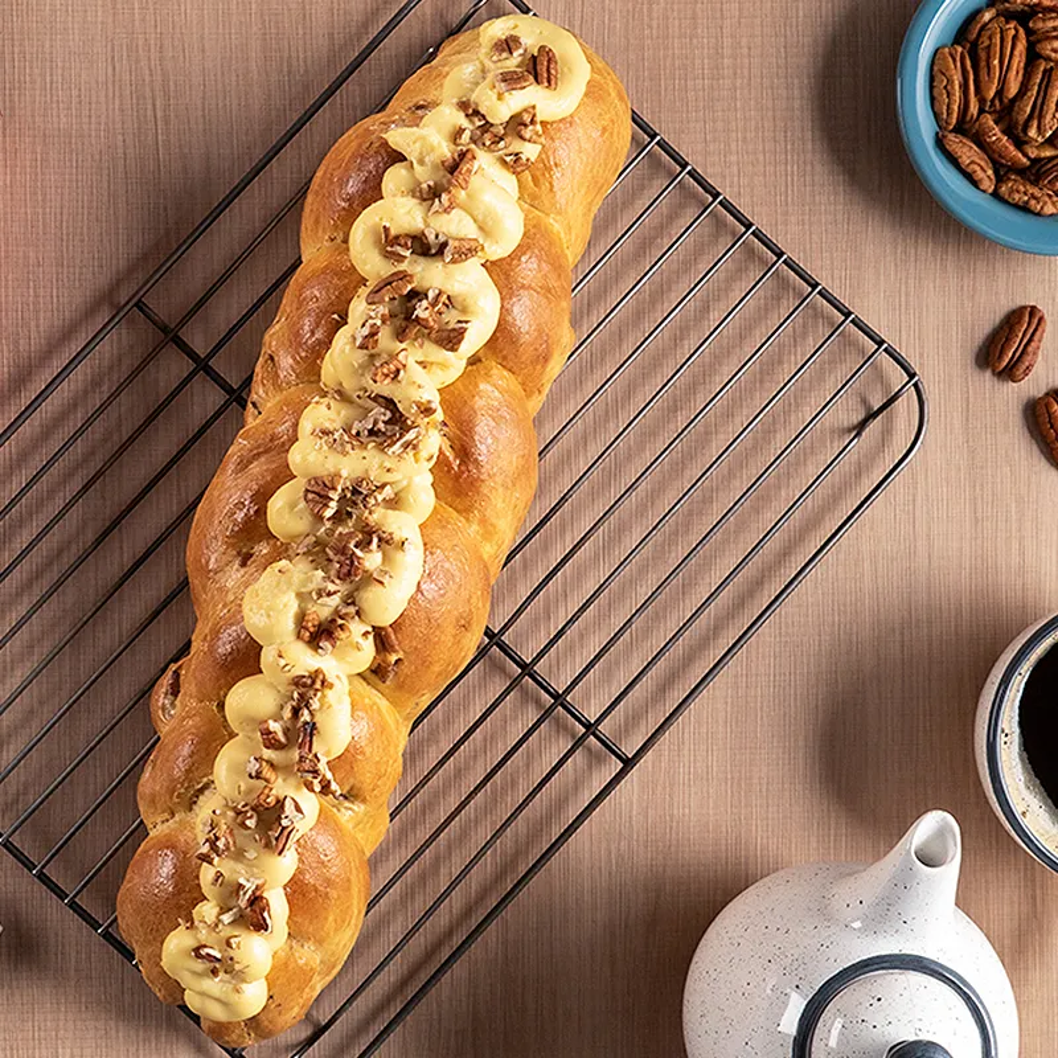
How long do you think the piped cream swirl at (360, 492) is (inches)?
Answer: approximately 13.1in
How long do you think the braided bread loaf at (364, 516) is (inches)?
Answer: approximately 13.2in
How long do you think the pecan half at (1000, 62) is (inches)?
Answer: approximately 1.3in
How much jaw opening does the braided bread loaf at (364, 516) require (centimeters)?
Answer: approximately 9.5cm
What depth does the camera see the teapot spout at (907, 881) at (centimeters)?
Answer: approximately 70.6cm
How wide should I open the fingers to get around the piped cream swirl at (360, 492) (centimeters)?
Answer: approximately 4.8cm
